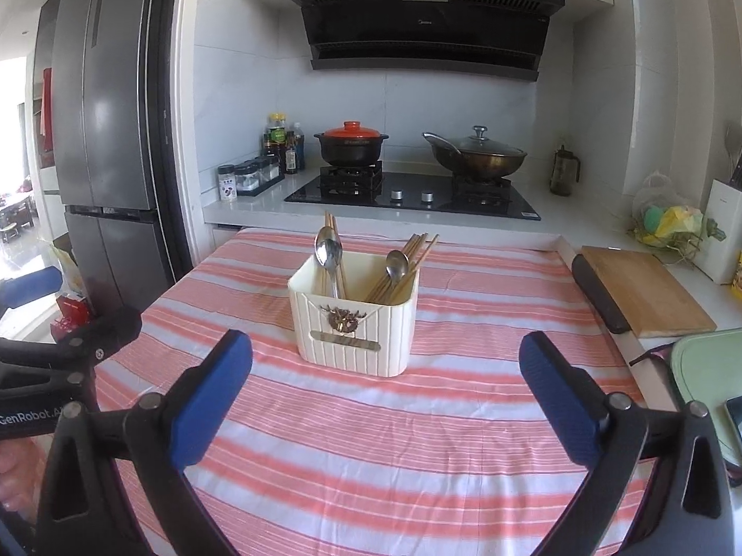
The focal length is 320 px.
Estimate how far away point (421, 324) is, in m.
0.520
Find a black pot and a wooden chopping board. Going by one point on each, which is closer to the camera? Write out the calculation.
Black pot: pixel (356, 148), depth ≈ 99.7 cm
Wooden chopping board: pixel (657, 307), depth ≈ 40.4 cm
Depths: 40.4 < 99.7
Closer to the camera: wooden chopping board
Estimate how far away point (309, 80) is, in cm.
123.6
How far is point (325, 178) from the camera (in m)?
1.046
